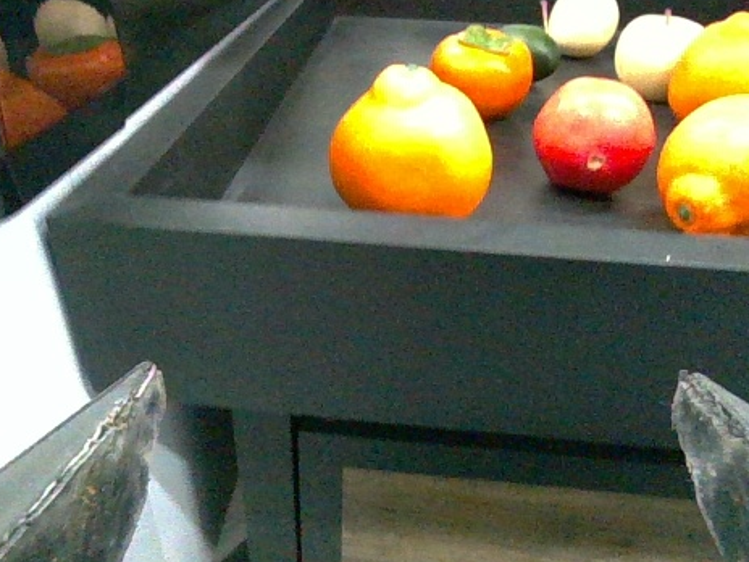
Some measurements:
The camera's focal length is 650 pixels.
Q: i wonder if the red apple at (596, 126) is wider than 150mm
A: no
